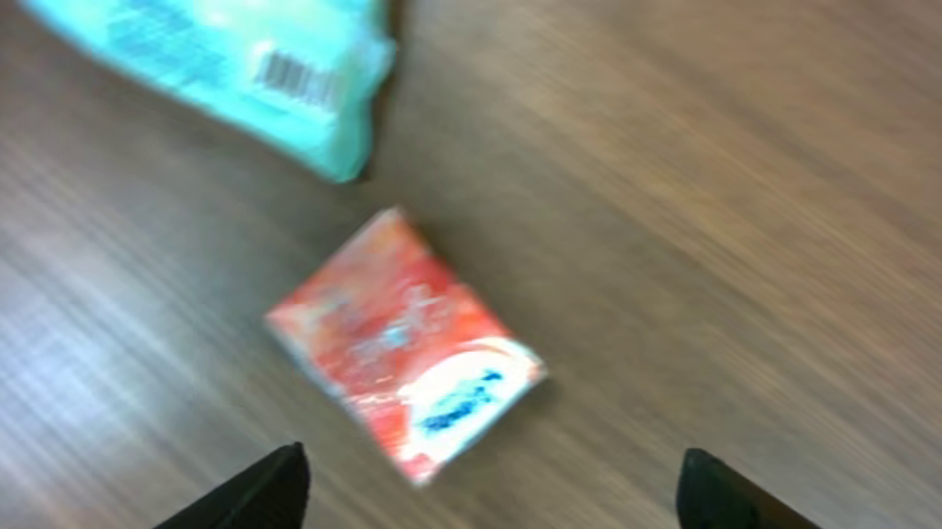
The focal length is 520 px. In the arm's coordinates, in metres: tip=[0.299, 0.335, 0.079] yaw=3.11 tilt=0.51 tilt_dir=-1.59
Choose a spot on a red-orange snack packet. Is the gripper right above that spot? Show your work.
Red-orange snack packet: pixel (393, 333)
Spot straight below the gripper: (494, 415)
Error right in the picture ≈ -0.031 m
Error up in the picture ≈ 0.024 m
Picture right, in the arm's axes = (cos(yaw), sin(yaw)) = (cos(3.11), sin(3.11)) = (-1.000, 0.032)
Picture up, in the arm's axes = (-sin(yaw), cos(yaw)) = (-0.032, -1.000)
Move = error right × picture right + error up × picture up = -0.031 × (-1.000, 0.032) + 0.024 × (-0.032, -1.000) = (0.030, -0.025) m
Target = tip + move = (0.299, 0.335) + (0.030, -0.025) = (0.329, 0.310) m
Distance to move = √(0.030² + (-0.025)²) = 0.039 m
Lined up (within 0.02 m)? 0.039 ≥ 0.02, so no
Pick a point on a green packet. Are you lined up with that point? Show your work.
Green packet: pixel (277, 64)
Spot straight below the gripper: (494, 415)
Error right in the picture ≈ -0.071 m
Error up in the picture ≈ 0.111 m
Picture right, in the arm's axes = (cos(yaw), sin(yaw)) = (cos(3.11), sin(3.11)) = (-1.000, 0.032)
Picture up, in the arm's axes = (-sin(yaw), cos(yaw)) = (-0.032, -1.000)
Move = error right × picture right + error up × picture up = -0.071 × (-1.000, 0.032) + 0.111 × (-0.032, -1.000) = (0.067, -0.113) m
Target = tip + move = (0.299, 0.335) + (0.067, -0.113) = (0.366, 0.222) m
Distance to move = √(0.067² + (-0.113)²) = 0.131 m
Lined up (within 0.02 m)? 0.131 ≥ 0.02, so no
